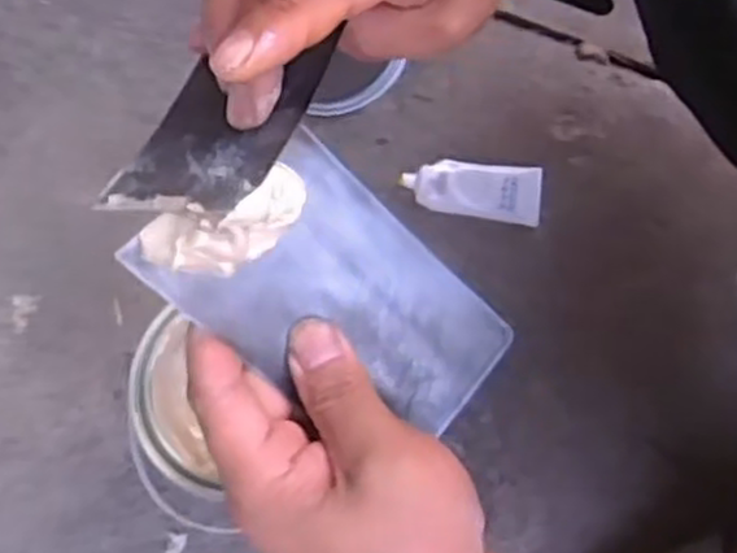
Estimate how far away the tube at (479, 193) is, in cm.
84.2
